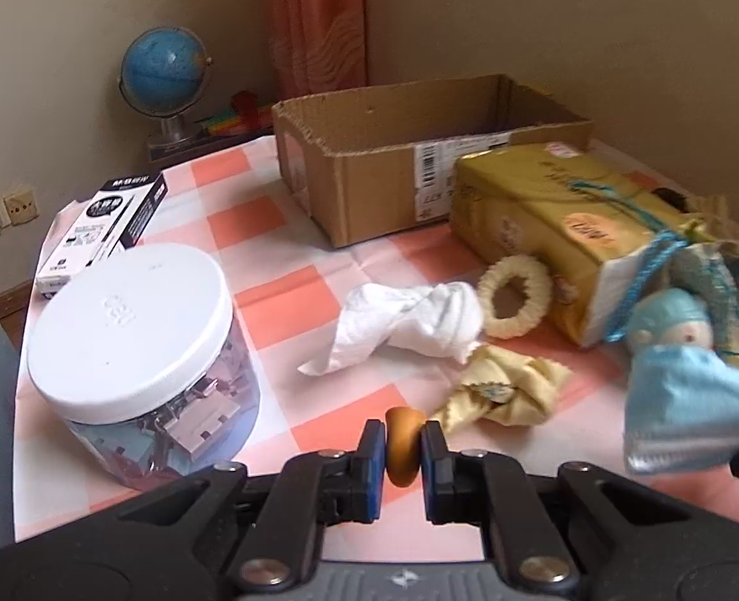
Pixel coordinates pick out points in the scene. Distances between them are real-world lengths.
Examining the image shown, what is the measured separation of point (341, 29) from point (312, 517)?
93.4 centimetres

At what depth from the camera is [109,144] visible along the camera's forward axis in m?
1.081

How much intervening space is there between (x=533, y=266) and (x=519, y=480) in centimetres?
17.0

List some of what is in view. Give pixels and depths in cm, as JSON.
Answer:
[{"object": "open cardboard box", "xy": [384, 171], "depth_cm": 29.3}, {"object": "white-lidded jar", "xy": [135, 349], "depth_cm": 16.8}, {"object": "cream scrunchie", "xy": [515, 296], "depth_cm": 26.1}, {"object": "white cloth", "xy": [410, 324], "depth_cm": 23.0}, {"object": "yellow tissue pack", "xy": [557, 208], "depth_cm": 23.8}, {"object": "crumpled yellow cloth", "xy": [506, 395], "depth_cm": 19.8}]

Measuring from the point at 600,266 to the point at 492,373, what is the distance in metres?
0.074

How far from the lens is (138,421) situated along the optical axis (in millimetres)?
163

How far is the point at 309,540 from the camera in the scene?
0.227 feet

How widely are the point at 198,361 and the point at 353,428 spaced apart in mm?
82

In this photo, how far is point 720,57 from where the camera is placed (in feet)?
0.987

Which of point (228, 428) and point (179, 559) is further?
point (228, 428)

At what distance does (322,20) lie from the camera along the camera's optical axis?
78.3cm

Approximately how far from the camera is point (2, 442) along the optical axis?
581mm

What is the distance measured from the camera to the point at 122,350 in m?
0.168

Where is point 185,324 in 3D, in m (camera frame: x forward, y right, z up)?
(0.177, -0.072, -0.009)

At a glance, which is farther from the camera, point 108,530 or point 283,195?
point 283,195

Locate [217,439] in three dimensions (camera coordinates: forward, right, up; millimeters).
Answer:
(199, -69, -61)

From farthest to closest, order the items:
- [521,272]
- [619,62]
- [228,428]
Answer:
1. [619,62]
2. [521,272]
3. [228,428]

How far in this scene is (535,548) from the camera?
0.063m
